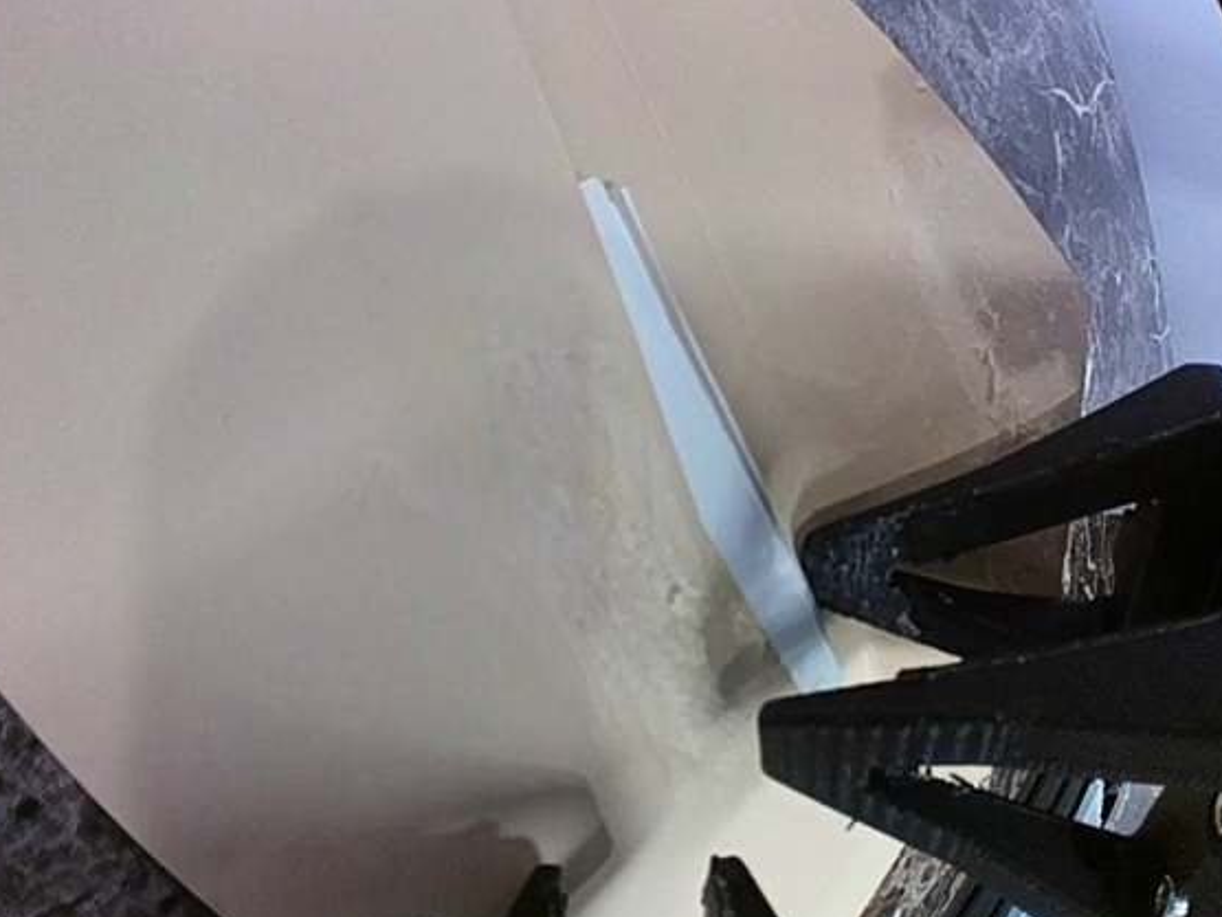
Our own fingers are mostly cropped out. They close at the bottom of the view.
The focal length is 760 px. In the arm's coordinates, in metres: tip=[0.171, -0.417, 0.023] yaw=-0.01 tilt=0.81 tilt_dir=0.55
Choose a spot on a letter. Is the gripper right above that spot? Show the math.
Letter: pixel (695, 432)
Spot straight below the gripper: (599, 870)
Gap right in the picture: about 0.019 m
Gap up in the picture: about 0.062 m
Picture right, in the arm's axes = (cos(yaw), sin(yaw)) = (cos(-0.01), sin(-0.01)) = (1.000, -0.010)
Picture up, in the arm's axes = (-sin(yaw), cos(yaw)) = (0.010, 1.000)
Move = gap right * picture right + gap up * picture up = 0.019 * (1.000, -0.010) + 0.062 * (0.010, 1.000) = (0.020, 0.062) m
Goal = tip + move = (0.171, -0.417) + (0.020, 0.062) = (0.191, -0.355) m
Length of the move = sqrt(0.020^2 + 0.062^2) = 0.065 m
Lined up (within 0.02 m)? 0.065 >= 0.02, so no
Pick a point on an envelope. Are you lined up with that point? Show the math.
Envelope: pixel (269, 401)
Spot straight below the gripper: (599, 870)
Gap right in the picture: about -0.042 m
Gap up in the picture: about 0.065 m
Picture right, in the arm's axes = (cos(yaw), sin(yaw)) = (cos(-0.01), sin(-0.01)) = (1.000, -0.010)
Picture up, in the arm's axes = (-sin(yaw), cos(yaw)) = (0.010, 1.000)
Move = gap right * picture right + gap up * picture up = -0.042 * (1.000, -0.010) + 0.065 * (0.010, 1.000) = (-0.041, 0.065) m
Goal = tip + move = (0.171, -0.417) + (-0.041, 0.065) = (0.130, -0.352) m
Length of the move = sqrt((-0.041)^2 + 0.065^2) = 0.077 m
Lined up (within 0.02 m)? 0.077 >= 0.02, so no
